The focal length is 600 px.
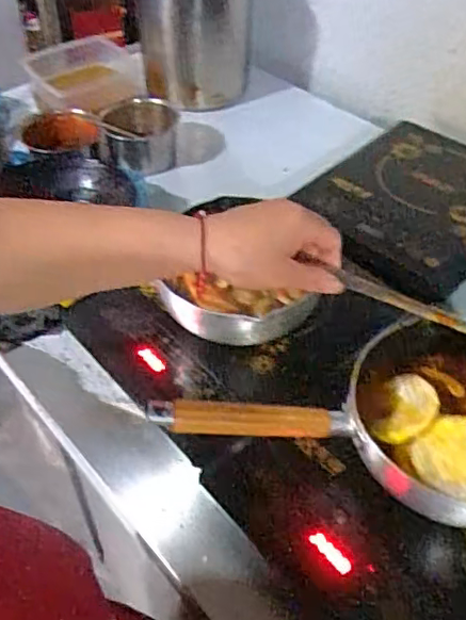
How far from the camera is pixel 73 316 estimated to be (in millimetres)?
755

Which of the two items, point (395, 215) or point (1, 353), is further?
point (395, 215)

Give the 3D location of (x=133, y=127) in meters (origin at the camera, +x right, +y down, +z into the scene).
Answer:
(-0.188, -0.345, 1.128)

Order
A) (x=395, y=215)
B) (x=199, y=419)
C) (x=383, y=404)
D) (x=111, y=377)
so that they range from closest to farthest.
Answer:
(x=199, y=419) → (x=383, y=404) → (x=111, y=377) → (x=395, y=215)

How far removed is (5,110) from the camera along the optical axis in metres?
1.13

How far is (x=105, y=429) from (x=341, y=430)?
29.7 cm

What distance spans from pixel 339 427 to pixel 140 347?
26.3 cm

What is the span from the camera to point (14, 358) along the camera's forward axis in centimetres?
76.4

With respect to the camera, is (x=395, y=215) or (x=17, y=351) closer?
(x=17, y=351)

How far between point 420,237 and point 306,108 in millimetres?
557

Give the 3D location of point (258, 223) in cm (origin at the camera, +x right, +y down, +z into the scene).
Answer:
(1.8, -6.3, 43.5)

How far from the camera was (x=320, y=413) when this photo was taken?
0.54 metres

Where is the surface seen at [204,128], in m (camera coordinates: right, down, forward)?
(-0.058, -0.362, 1.195)

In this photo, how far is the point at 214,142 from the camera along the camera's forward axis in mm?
1134

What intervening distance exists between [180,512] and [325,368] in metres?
0.22

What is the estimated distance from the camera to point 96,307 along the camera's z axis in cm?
74.2

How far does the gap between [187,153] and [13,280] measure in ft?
2.49

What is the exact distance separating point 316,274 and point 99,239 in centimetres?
16.6

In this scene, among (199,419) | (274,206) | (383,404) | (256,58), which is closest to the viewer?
(274,206)

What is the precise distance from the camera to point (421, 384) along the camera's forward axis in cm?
59.2

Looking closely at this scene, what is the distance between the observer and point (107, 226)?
15.95 inches

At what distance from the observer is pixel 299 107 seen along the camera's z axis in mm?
1292
